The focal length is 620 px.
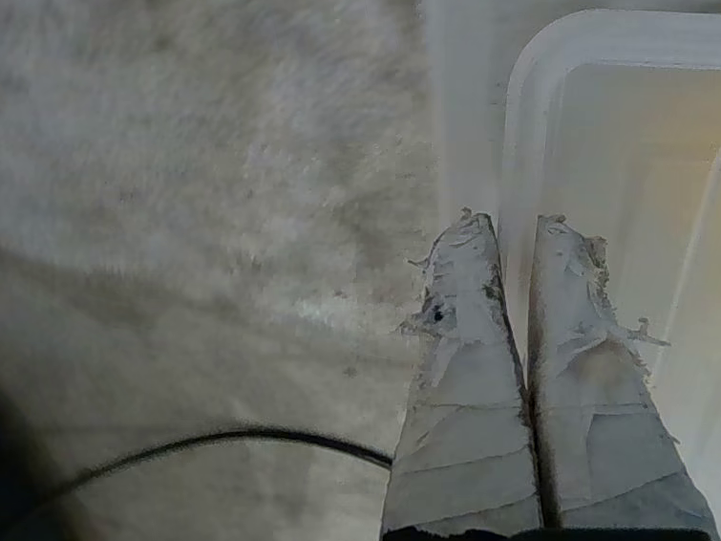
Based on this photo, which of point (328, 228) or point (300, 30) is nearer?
point (300, 30)

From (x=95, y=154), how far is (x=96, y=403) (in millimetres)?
193

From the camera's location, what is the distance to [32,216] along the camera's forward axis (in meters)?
0.32

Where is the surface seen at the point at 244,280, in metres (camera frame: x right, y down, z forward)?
(-0.056, 0.005, 0.318)

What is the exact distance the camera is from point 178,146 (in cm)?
27.3

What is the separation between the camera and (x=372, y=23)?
219 millimetres

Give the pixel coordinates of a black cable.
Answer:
(227, 436)

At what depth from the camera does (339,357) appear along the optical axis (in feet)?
1.12

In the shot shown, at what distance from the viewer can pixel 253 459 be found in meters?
0.42

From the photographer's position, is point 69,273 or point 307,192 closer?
point 307,192

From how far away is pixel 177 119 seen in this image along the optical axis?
264 millimetres

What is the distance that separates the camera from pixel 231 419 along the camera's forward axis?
1.308 feet

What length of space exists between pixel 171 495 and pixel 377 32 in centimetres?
38.6

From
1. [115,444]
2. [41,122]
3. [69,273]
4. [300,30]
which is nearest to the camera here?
[300,30]

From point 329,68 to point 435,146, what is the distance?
0.163ft

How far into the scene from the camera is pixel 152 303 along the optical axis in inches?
13.50

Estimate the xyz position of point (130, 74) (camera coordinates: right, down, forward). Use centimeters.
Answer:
(-8.7, -7.6, 25.5)

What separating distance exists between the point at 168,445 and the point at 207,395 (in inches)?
2.75
